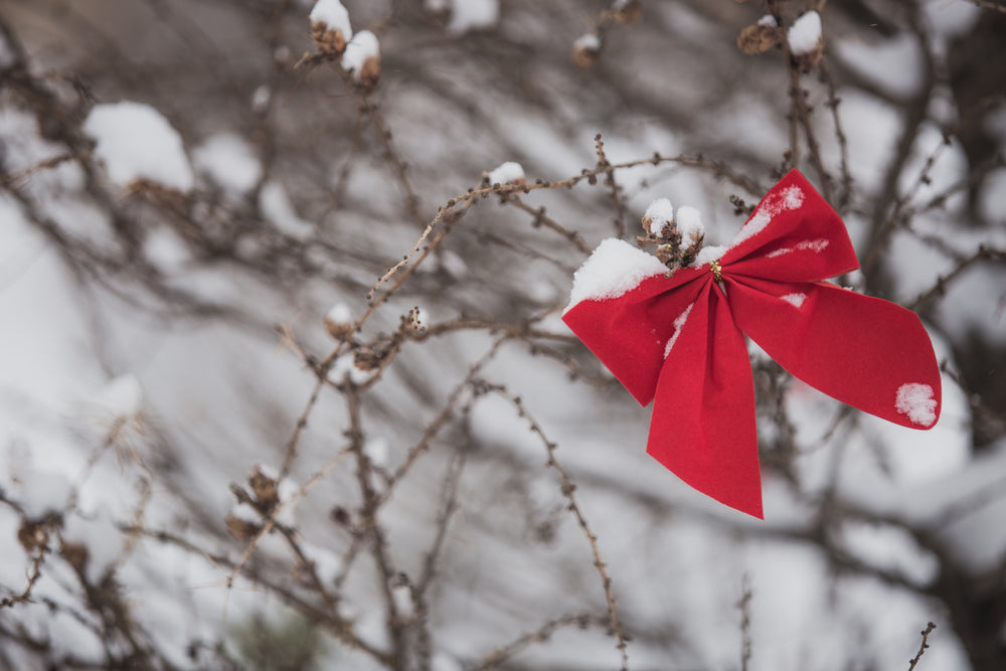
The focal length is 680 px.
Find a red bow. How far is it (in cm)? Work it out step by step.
Location: (765, 309)
Edges: (580, 339), (928, 336)
Apparent size = √((928 − 580)² + (339 − 336)²) = 348 px
True size ≈ 10.7 cm
Distance from the camera = focal length × true size / apparent size = 680 × 10.7 / 348 = 20.9 cm
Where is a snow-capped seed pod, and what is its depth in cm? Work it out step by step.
Location: (806, 41)
Edges: (805, 71), (807, 12)
Apparent size = √((807 − 805)² + (71 − 12)²) = 59 px
True size ≈ 2.1 cm
Distance from the camera = focal length × true size / apparent size = 680 × 2.1 / 59 = 24.2 cm
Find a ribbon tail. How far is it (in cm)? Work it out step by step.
Location: (709, 407)
Edges: (705, 285), (717, 500)
Apparent size = √((717 − 705)² + (500 − 285)²) = 215 px
True size ≈ 6.7 cm
Distance from the camera = focal length × true size / apparent size = 680 × 6.7 / 215 = 21.2 cm
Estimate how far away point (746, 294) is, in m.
0.210
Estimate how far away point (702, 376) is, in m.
0.207
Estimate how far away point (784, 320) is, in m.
0.208
